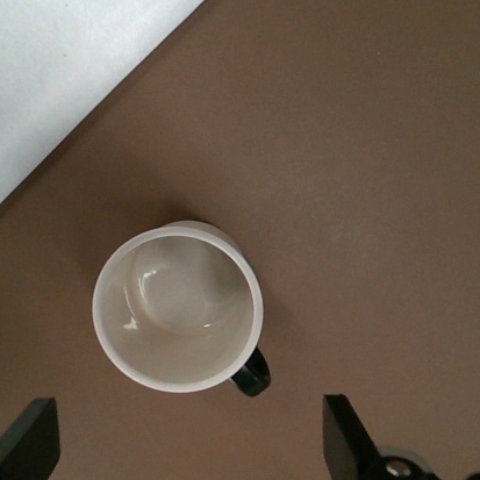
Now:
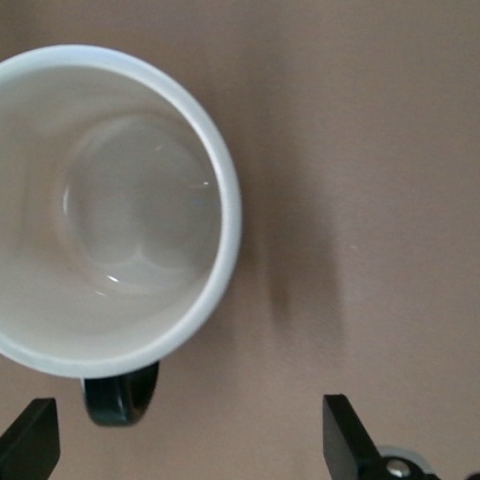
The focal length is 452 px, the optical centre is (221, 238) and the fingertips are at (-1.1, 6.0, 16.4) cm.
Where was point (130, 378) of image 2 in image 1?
[250, 364]
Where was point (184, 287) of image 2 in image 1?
[242, 303]
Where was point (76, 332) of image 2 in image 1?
[213, 360]
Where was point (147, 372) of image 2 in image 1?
[255, 357]
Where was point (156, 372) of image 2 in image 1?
[261, 354]
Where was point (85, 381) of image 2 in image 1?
[231, 378]
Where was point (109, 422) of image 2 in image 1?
[257, 389]
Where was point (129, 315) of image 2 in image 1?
[229, 336]
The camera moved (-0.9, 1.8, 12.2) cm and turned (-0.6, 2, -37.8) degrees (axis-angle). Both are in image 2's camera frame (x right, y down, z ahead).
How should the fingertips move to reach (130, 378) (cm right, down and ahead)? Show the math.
In image 1: (250, 364)
Lens distortion: small
Corrected for the turn = (250, 364) rotated by (0.6, -2, 37.8) degrees = (154, 346)
Parallax in y = 346 − 378 = -32 px
Pixels from centre = 346 − 238 = 108 px
Depth = (focal length × move down − pixels from centre × move ahead) / parallax = (452 × 1.8 − 108 × 12.2) / (-32) = (813.6 − 1317.6) / (-32) = -504 / (-32) = 15.8 cm
Right of the camera = (x − centre x) × depth / focal length = (130 − 221) × 15.8 / 452 = -3.2 cm
Down from the camera = (y − centre y) × depth / focal length = (378 − 238) × 15.8 / 452 = 4.9 cm
From the fingertips = (right, down, depth) − fingertips = (-3.2, 4.9, 15.8) − (-1.1, 6.0, 16.4) = (-2.1, -1.1, -0.6) cm
Between the fingers? maybe
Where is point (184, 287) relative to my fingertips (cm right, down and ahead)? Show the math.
In image 1: (242, 303)
Lens distortion: small
Corrected for the turn = (242, 303) rotated by (0.6, -2, 37.8) degrees = (185, 293)
Parallax in y = 293 − 287 = 6 px, too small to triangulate
Depth ≈ 21.2 cm
Right of the camera = (x − centre x) × depth / focal length = (184 − 221) × 21.2 / 452 = -1.7 cm
Down from the camera = (y − centre y) × depth / focal length = (287 − 238) × 21.2 / 452 = 2.3 cm
From the fingertips = (right, down, depth) − fingertips = (-1.7, 2.3, 21.2) − (-1.1, 6.0, 16.4) = (-0.6, -3.7, 4.8) cm
Between the fingers? no
